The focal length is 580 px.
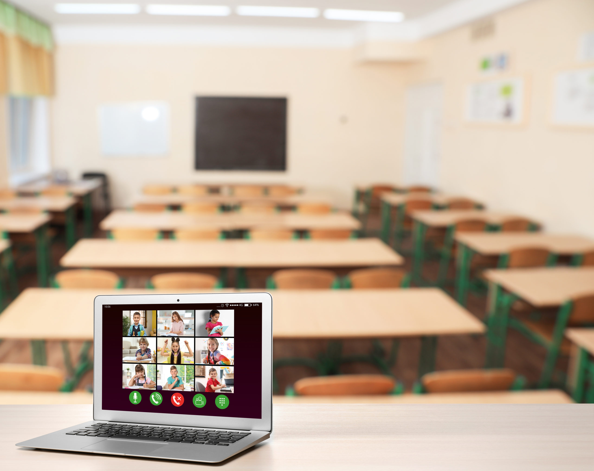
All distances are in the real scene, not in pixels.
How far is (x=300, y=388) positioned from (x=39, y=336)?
1.28 meters

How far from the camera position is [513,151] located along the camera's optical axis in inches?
267

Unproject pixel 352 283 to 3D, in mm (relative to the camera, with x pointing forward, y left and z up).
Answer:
(3750, -361, -314)

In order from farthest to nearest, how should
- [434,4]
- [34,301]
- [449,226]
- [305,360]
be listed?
[434,4], [449,226], [305,360], [34,301]

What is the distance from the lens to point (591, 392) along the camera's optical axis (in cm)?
309

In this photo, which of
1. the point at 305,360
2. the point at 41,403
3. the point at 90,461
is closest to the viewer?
the point at 90,461

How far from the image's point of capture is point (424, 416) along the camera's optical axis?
102 centimetres

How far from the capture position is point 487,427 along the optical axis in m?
0.97

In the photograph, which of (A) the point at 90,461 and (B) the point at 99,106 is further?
(B) the point at 99,106

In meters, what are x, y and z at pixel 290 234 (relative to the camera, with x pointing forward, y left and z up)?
(4.99, 0.06, 0.01)

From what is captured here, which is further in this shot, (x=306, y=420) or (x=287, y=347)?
(x=287, y=347)

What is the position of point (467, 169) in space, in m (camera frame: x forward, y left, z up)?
(8.09, -2.39, 0.93)

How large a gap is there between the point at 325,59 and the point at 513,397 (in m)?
9.14

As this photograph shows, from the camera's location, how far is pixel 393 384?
2.26 metres

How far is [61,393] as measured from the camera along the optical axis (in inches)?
91.1

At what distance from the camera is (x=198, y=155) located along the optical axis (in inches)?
413

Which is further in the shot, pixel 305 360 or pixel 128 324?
pixel 305 360

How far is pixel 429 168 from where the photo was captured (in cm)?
979

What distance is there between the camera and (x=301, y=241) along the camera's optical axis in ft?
15.8

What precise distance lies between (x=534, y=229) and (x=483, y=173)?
1.69m

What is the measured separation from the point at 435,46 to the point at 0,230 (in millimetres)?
7079

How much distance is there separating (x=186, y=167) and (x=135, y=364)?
9.81 meters

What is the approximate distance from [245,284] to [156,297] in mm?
3449
